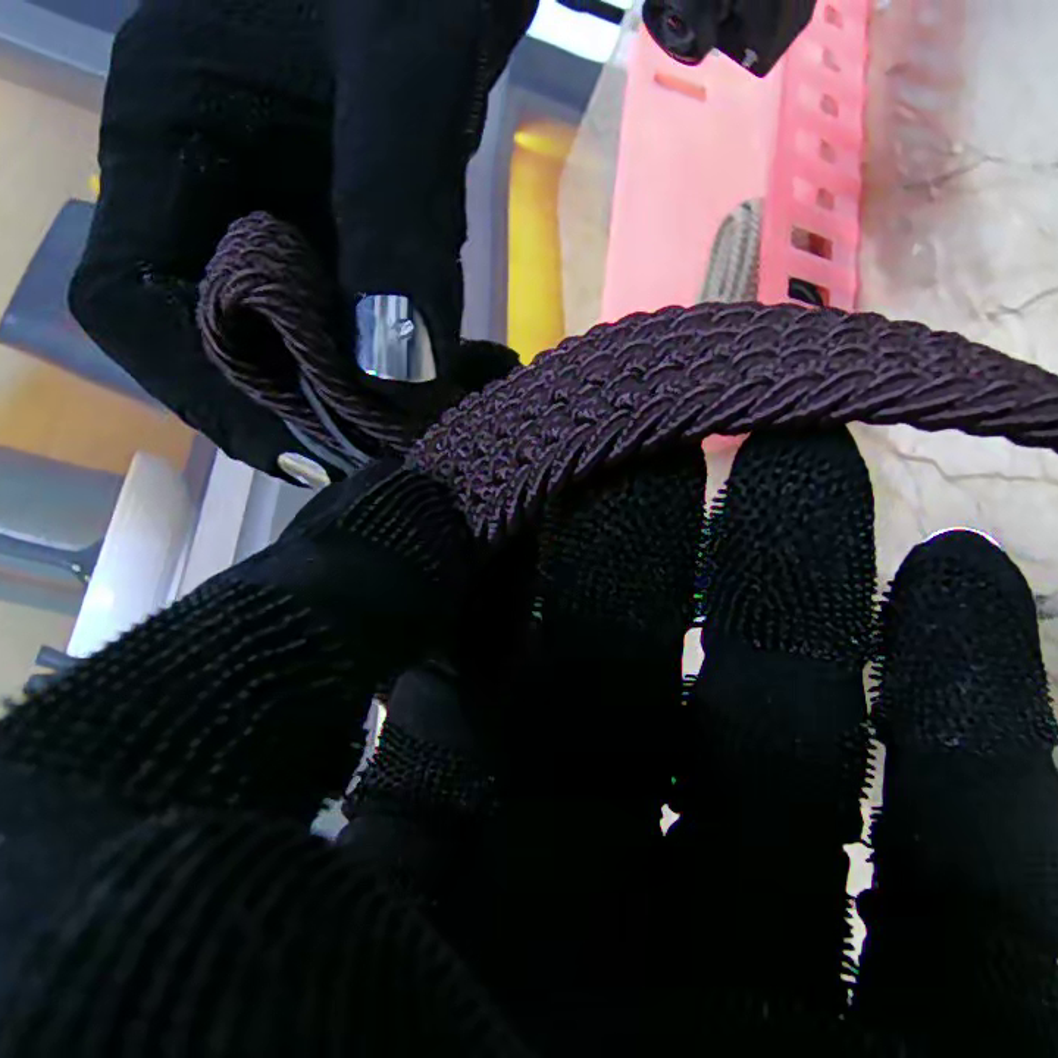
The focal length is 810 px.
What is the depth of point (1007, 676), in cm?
9.9
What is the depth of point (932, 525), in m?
0.302
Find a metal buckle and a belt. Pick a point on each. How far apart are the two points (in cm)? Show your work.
Metal buckle: pixel (391, 337), depth: about 13.2 cm
Belt: pixel (729, 376), depth: about 9.1 cm
Offset in the image plane: about 4.8 cm
Depth offset = 13.2 - 9.1 = 4.1 cm
Total distance = sqrt(offset in the image plane^2 + depth offset^2) = sqrt(4.8^2 + 4.1^2) = 6.3 cm
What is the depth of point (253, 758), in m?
0.064
